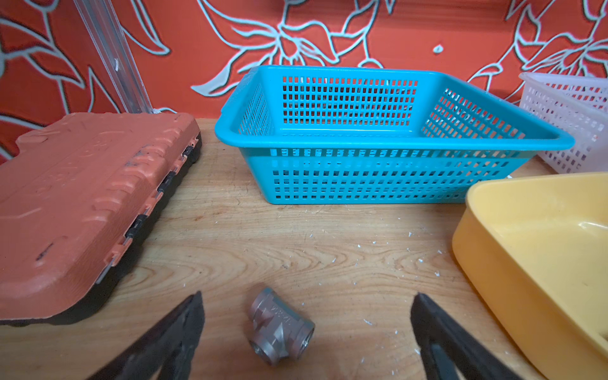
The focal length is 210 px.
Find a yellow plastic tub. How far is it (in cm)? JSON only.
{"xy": [526, 210], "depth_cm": 23.7}
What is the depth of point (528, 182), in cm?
21.8
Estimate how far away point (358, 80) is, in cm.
38.2
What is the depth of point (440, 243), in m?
0.23
